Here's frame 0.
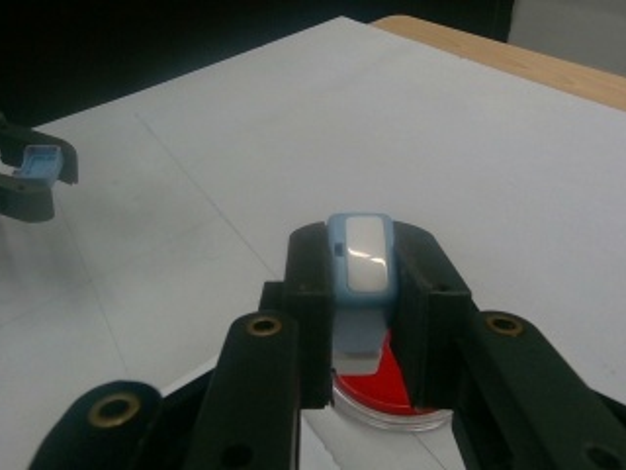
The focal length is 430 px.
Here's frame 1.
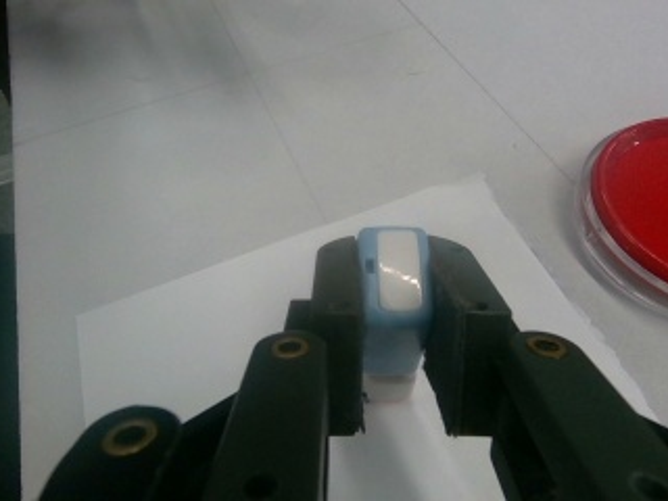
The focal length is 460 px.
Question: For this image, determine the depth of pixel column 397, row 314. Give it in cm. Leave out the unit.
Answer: 8.6

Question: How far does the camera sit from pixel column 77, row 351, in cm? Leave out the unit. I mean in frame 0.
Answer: 22.9

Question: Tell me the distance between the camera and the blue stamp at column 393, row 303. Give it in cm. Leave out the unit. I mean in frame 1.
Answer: 8.7

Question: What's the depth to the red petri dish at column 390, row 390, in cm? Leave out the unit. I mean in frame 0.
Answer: 17.9

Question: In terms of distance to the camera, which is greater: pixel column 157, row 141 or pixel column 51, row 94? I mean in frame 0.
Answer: pixel column 51, row 94

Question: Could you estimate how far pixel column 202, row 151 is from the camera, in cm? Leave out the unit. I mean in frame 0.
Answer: 35.7

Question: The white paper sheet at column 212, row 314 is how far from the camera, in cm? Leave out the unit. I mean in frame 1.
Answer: 15.0

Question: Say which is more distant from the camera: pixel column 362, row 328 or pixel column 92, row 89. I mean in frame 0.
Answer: pixel column 92, row 89

